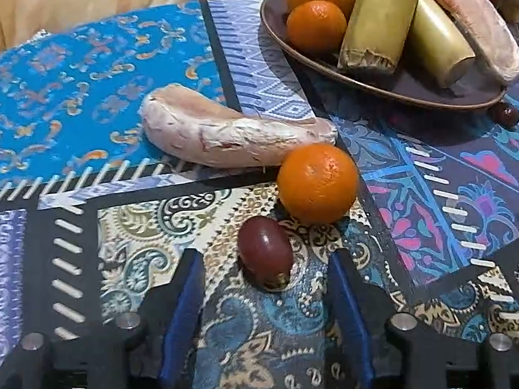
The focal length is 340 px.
### When the dark round plate seen at [410, 85] is dragged toward the photo's centre, which side of it trails, left or right?
right

### If pixel rows were numbered from the bottom of the photo upward, which of the orange seen at [316, 181] or the small dark red fruit seen at [261, 240] would sit on a lower-numbered row?
the small dark red fruit

